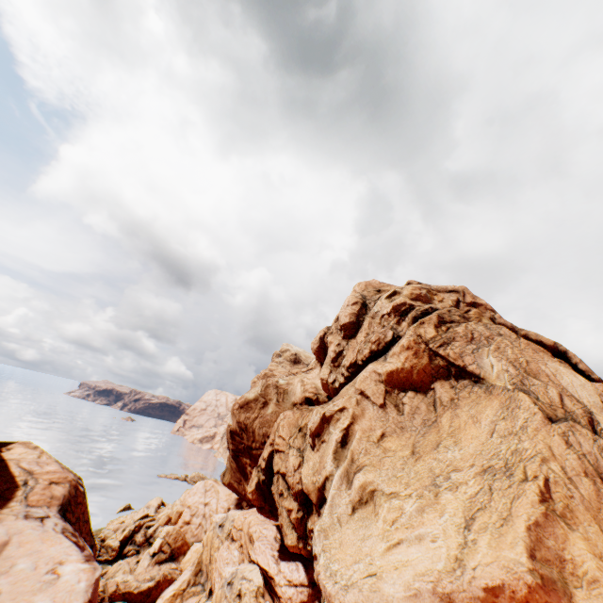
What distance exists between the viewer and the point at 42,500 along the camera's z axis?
17.9 metres

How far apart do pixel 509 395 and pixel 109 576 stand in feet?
150

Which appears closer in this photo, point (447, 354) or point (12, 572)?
point (12, 572)

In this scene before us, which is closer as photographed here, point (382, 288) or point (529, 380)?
point (529, 380)

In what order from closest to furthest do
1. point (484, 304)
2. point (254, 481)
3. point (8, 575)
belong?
point (8, 575) → point (254, 481) → point (484, 304)

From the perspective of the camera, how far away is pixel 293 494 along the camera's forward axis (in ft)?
63.0

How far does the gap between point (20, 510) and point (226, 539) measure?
23937mm

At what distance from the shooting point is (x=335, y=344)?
83.3ft

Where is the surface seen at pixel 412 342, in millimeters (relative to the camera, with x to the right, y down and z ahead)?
(7734, 2863, 21062)

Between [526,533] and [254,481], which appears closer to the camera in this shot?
[526,533]

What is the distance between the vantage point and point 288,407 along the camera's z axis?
32.8 meters

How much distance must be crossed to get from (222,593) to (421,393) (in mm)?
23570

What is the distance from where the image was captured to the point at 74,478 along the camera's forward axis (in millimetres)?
22203

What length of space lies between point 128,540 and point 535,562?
1920 inches

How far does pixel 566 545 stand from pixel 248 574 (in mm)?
23493

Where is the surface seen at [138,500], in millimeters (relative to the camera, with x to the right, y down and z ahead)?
(-33209, 40482, 61250)

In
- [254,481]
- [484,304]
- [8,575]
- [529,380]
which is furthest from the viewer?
[484,304]

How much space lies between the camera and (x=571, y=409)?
60.0ft

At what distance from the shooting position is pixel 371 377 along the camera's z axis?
805 inches

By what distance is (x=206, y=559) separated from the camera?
3466 centimetres

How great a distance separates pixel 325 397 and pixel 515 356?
1474 centimetres

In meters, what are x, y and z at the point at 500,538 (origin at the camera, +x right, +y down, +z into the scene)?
(7.64, 9.08, 11.55)

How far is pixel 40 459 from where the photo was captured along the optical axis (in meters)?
20.8
